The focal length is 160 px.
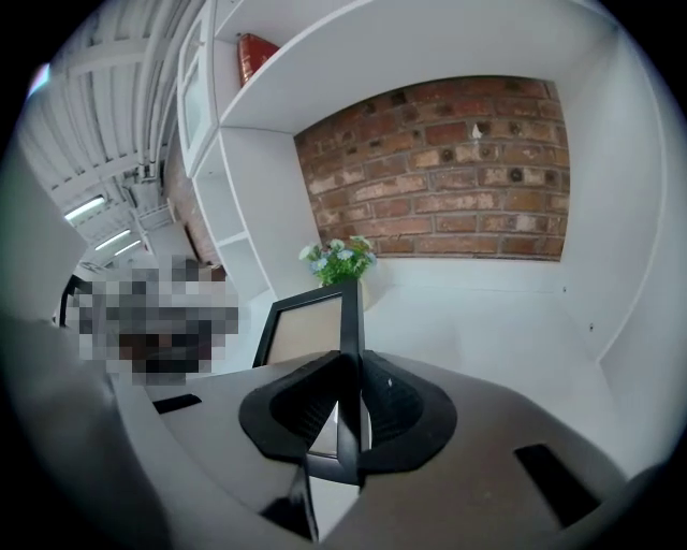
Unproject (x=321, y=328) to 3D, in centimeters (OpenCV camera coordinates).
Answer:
(-2.6, 4.6, 13.5)

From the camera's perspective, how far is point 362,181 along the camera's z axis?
44.4 cm

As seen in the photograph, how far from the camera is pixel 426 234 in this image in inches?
17.20

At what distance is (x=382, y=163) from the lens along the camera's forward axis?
393 millimetres

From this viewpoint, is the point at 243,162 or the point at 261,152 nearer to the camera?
the point at 243,162

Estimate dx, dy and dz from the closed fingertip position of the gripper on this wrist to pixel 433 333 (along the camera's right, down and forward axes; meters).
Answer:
(0.165, 0.059, 0.177)

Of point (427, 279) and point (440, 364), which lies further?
point (427, 279)

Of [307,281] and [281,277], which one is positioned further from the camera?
[307,281]

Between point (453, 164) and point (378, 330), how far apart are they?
1.432 ft

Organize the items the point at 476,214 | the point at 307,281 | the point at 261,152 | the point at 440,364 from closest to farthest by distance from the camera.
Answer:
1. the point at 440,364
2. the point at 261,152
3. the point at 476,214
4. the point at 307,281

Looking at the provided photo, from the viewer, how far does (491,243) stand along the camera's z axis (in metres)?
0.35

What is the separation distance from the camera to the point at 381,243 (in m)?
0.52

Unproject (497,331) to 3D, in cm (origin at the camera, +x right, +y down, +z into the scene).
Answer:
(27.4, 10.5, 23.3)

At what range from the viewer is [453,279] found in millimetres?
378

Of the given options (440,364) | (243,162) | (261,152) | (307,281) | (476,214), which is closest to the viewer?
(440,364)

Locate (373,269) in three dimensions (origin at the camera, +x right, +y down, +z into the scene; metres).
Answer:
(0.066, -0.020, 0.481)

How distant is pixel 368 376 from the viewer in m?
0.10

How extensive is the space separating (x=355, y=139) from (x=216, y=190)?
1.602 ft

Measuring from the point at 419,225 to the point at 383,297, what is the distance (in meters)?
0.23

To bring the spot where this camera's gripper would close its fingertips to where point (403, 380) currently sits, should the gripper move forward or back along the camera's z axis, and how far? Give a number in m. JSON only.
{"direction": "back", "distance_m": 0.038}

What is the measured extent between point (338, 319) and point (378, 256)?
0.44 meters

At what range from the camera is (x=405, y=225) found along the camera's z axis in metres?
0.45

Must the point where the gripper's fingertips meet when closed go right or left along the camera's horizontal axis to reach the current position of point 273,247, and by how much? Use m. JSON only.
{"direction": "left", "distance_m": 0.185}

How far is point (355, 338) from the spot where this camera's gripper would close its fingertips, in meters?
0.02

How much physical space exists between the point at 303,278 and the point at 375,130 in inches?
18.47

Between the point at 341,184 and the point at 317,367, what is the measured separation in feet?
1.72

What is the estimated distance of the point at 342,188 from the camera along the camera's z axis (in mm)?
483
